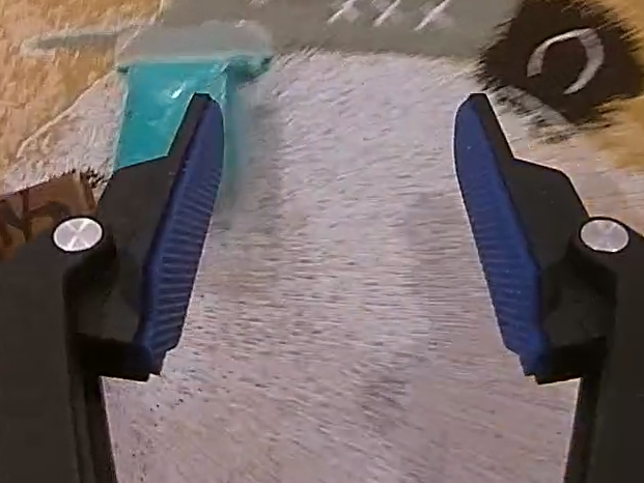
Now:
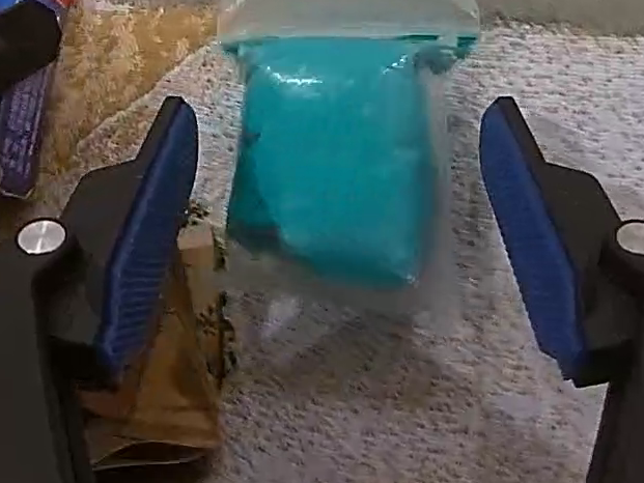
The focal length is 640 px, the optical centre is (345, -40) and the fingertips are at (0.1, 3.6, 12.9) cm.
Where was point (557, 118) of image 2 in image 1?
[328, 107]
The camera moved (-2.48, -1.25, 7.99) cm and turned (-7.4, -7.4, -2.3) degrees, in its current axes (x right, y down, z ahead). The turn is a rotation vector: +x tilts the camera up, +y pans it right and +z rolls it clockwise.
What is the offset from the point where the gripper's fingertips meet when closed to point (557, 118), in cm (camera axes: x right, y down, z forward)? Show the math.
Match in image 1: (328, 107)
Lens distortion: too large to triangulate
Depth ≈ 12.7 cm
Right of the camera ≈ 4.5 cm
Down from the camera ≈ 3.3 cm
Offset = (right, down, depth) - fingertips = (4.5, 3.3, 12.7) - (0.1, 3.6, 12.9) = (4.4, -0.3, -0.2) cm
Between the fingers? maybe
